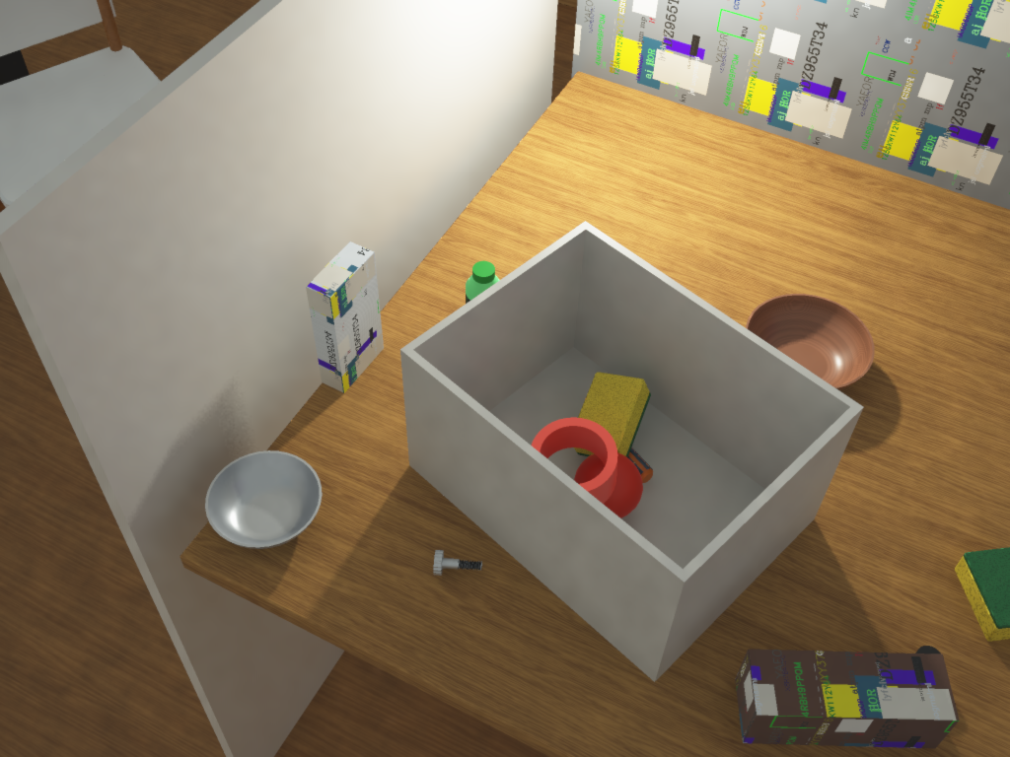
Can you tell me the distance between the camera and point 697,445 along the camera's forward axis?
140.1 cm

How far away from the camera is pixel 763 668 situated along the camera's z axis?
1.131 m

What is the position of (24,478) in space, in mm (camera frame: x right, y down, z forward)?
(-1030, 214, 2362)

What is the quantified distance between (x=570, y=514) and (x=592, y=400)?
0.274 metres

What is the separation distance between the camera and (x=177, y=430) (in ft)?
4.212

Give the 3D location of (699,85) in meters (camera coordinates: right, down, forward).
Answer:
(0.321, -0.483, 1.816)

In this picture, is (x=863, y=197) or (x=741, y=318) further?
(x=863, y=197)

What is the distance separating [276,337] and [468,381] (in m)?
0.266

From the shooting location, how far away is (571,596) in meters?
1.236

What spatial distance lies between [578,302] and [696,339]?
0.197 meters

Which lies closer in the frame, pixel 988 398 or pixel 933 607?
pixel 933 607

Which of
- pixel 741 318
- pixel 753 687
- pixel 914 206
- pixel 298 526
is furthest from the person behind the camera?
pixel 914 206

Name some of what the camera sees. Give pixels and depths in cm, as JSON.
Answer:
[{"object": "box", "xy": [346, 315], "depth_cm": 136.2}]

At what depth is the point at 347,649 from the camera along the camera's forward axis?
1.238 metres

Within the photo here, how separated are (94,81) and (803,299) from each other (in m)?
1.762

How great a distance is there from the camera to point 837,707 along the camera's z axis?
3.631ft

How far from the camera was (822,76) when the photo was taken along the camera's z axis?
5.578ft

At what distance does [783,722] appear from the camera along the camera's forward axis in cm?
111.4
